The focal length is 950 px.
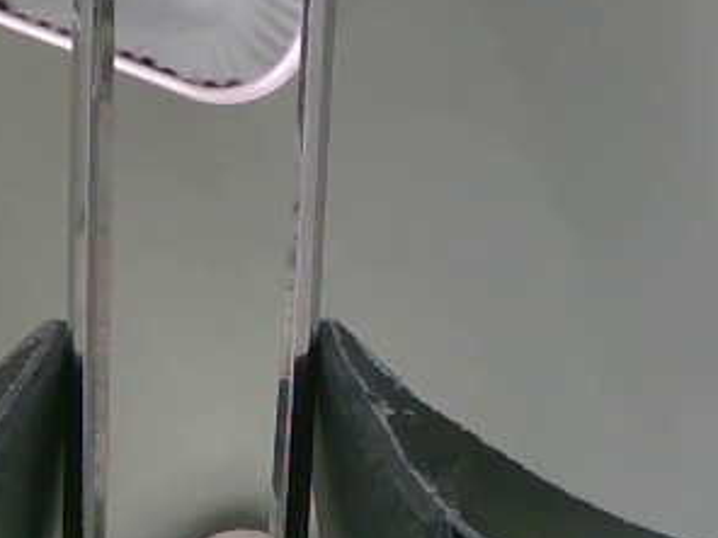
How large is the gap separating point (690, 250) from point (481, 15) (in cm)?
8.5

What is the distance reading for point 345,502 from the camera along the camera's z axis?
0.109 m

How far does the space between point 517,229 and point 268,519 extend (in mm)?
109

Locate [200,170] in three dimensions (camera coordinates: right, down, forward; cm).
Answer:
(-4.4, -2.7, 25.6)

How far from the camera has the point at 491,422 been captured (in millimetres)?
277

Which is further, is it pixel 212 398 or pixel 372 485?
pixel 212 398

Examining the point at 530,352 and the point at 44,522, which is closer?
the point at 44,522

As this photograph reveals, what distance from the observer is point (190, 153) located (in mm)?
255

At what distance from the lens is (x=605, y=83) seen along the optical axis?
262 millimetres

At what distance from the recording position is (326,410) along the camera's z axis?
0.124m

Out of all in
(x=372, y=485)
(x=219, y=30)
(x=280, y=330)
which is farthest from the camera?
(x=280, y=330)

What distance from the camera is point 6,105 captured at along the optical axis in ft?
0.815

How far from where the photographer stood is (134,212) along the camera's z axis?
25.7 cm

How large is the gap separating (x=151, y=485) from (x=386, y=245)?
96 millimetres

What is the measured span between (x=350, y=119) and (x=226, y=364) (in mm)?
76

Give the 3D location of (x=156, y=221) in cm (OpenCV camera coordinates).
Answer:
(-5.6, -1.3, 25.8)

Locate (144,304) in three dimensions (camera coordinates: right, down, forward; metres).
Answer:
(-0.060, 0.010, 0.262)

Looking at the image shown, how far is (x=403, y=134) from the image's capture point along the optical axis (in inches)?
10.20

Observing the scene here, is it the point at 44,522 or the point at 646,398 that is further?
the point at 646,398

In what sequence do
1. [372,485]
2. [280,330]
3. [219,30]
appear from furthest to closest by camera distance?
[280,330] > [219,30] > [372,485]

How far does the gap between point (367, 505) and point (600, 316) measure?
189mm

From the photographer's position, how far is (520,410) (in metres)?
0.277

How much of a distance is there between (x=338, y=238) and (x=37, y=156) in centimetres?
8.6
